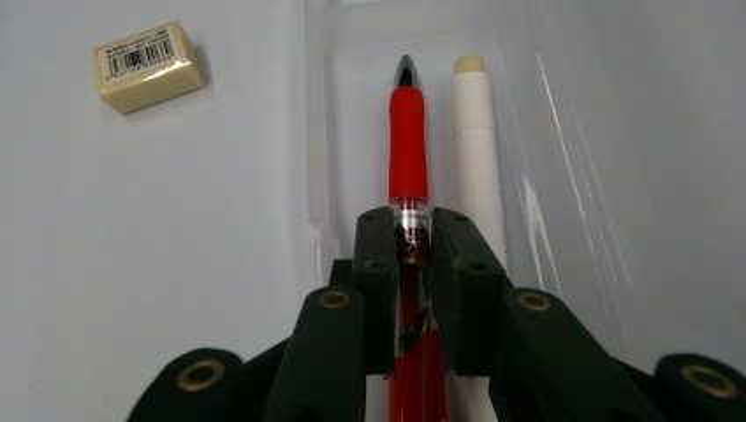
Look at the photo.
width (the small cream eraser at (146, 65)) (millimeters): 24
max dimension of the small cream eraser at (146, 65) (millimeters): 35
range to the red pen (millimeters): 79
